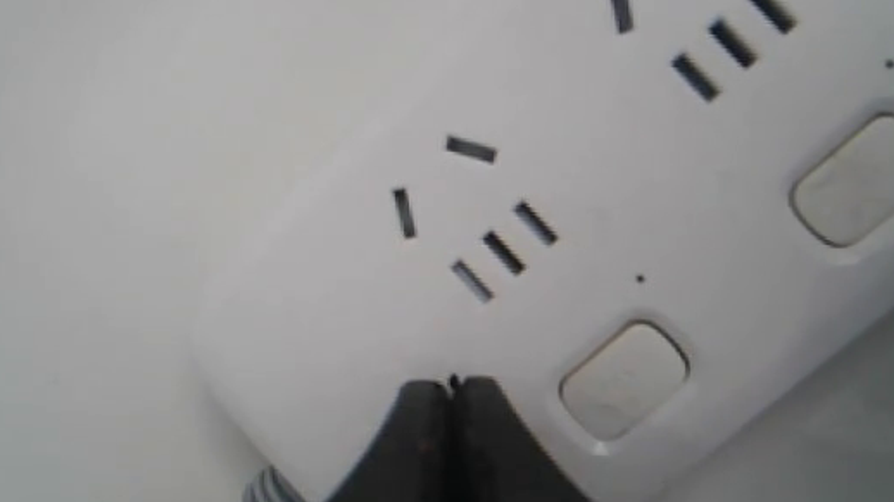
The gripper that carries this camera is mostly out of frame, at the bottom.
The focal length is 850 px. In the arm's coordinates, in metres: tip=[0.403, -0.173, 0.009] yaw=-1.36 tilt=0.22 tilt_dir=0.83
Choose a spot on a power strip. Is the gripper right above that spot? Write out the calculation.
Power strip: pixel (701, 135)
Going straight down, the gripper lands at: (474, 405)
Offset right in the picture ≈ 0.032 m
Offset up in the picture ≈ 0.047 m
Picture right, in the arm's axes = (cos(yaw), sin(yaw)) = (cos(-1.36), sin(-1.36)) = (0.209, -0.978)
Picture up, in the arm's axes = (-sin(yaw), cos(yaw)) = (0.978, 0.209)
Move = offset right × picture right + offset up × picture up = 0.032 × (0.209, -0.978) + 0.047 × (0.978, 0.209) = (0.053, -0.021) m
Goal = tip + move = (0.403, -0.173) + (0.053, -0.021) = (0.456, -0.194) m
Distance to move = √(0.053² + (-0.021)²) = 0.057 m
Lined up (within 0.02 m)? 0.057 ≥ 0.02, so no
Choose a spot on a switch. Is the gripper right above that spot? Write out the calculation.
Switch: pixel (641, 368)
Going straight down, the gripper lands at: (474, 405)
Offset right in the picture ≈ 0.025 m
Offset up in the picture ≈ 0.016 m
Picture right, in the arm's axes = (cos(yaw), sin(yaw)) = (cos(-1.36), sin(-1.36)) = (0.209, -0.978)
Picture up, in the arm's axes = (-sin(yaw), cos(yaw)) = (0.978, 0.209)
Move = offset right × picture right + offset up × picture up = 0.025 × (0.209, -0.978) + 0.016 × (0.978, 0.209) = (0.021, -0.021) m
Goal = tip + move = (0.403, -0.173) + (0.021, -0.021) = (0.424, -0.194) m
Distance to move = √(0.021² + (-0.021)²) = 0.030 m
Lined up (within 0.02 m)? 0.030 ≥ 0.02, so no
